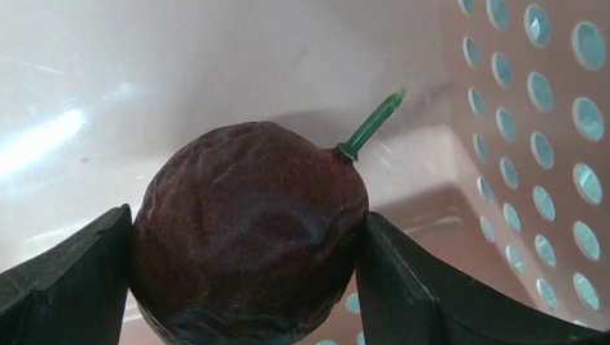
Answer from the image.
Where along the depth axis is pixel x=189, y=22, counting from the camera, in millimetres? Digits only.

153

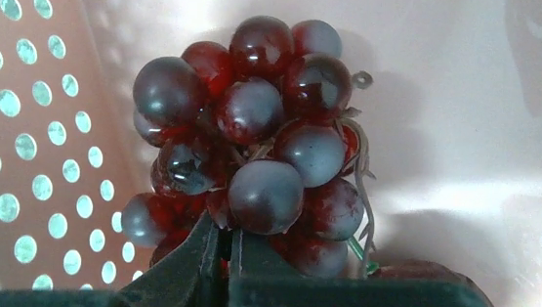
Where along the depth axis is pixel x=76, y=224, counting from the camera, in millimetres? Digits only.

153

